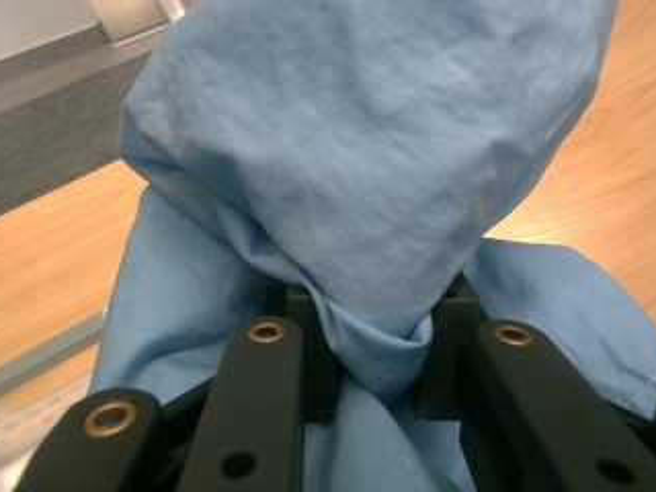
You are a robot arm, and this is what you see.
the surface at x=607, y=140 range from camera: 40.3 centimeters.
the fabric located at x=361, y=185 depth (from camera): 7.7 centimeters.
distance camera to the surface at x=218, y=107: 8.1 centimeters.
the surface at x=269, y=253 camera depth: 8.5 centimeters.
